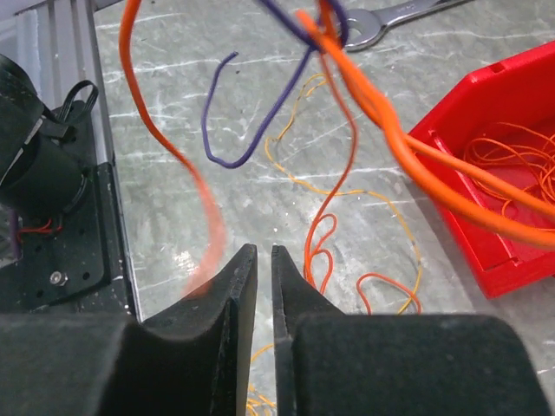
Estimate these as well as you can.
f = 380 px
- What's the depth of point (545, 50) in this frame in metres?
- 0.222 m
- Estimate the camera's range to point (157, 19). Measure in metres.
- 0.423 m
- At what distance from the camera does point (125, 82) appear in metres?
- 0.391 m
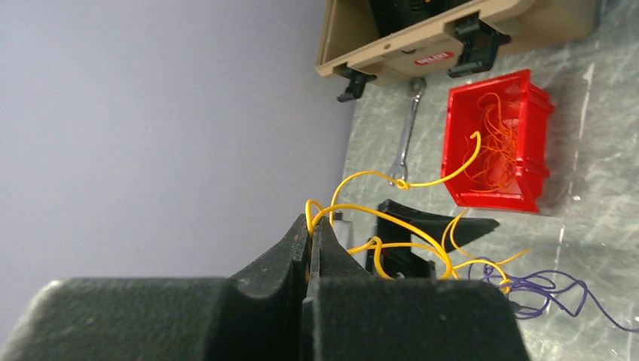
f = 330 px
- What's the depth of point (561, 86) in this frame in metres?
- 0.445 m
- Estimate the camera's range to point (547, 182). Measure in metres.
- 0.442 m
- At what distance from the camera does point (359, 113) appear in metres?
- 0.830 m
